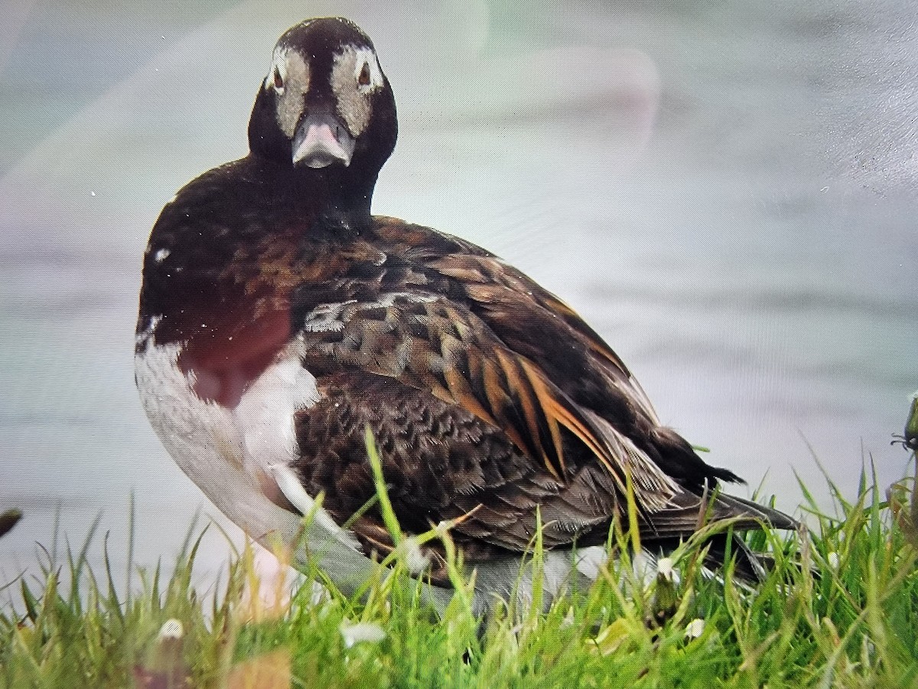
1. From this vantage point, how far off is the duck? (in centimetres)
44.0
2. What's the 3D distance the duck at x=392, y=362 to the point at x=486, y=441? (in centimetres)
4.7
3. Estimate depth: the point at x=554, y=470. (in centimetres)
44.4
